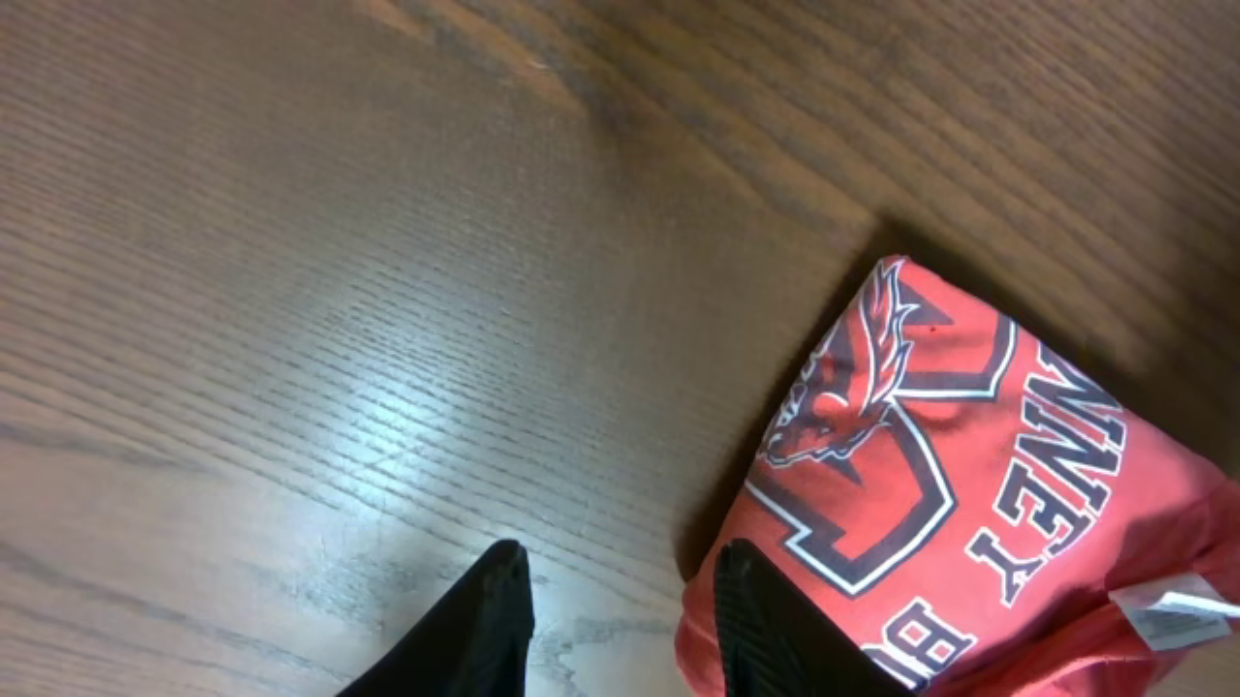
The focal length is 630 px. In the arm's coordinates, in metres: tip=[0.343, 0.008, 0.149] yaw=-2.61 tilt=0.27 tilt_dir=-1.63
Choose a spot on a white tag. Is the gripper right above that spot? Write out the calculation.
White tag: pixel (1177, 610)
Going straight down, the gripper lands at: (560, 342)
Gap right in the image ~ 0.238 m
Gap up in the image ~ -0.099 m
Image right, in the arm's axes = (cos(yaw), sin(yaw)) = (cos(-2.61), sin(-2.61)) = (-0.862, -0.507)
Image up, in the arm's axes = (-sin(yaw), cos(yaw)) = (0.507, -0.862)
Move = gap right * image right + gap up * image up = 0.238 * (-0.862, -0.507) + (-0.099) * (0.507, -0.862) = (-0.255, -0.035) m
New position = tip + move = (0.343, 0.008) + (-0.255, -0.035) = (0.088, -0.027) m
Distance to move = sqrt((-0.255)**2 + (-0.035)**2) = 0.257 m
Lined up (within 0.02 m)? 0.257 >= 0.02, so no
